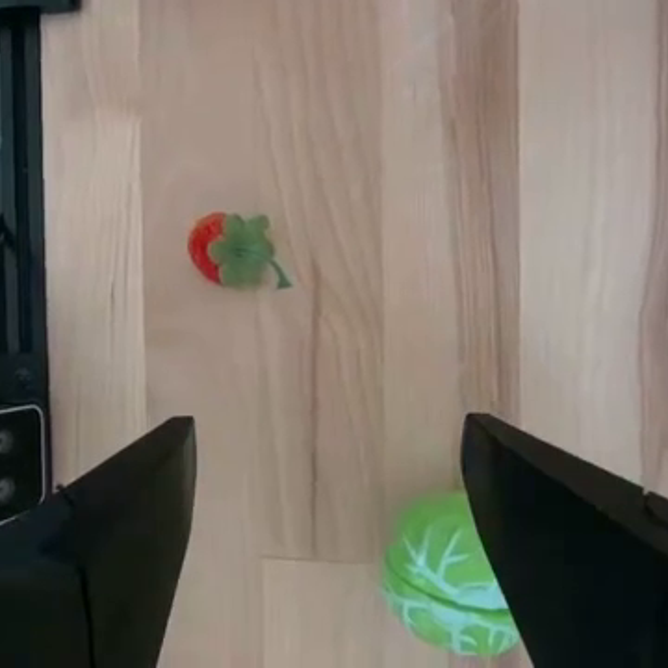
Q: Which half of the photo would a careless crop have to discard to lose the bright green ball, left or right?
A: right
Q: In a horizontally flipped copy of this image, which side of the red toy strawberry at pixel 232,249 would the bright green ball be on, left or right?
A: left
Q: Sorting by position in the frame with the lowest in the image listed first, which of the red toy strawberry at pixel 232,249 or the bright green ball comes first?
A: the bright green ball
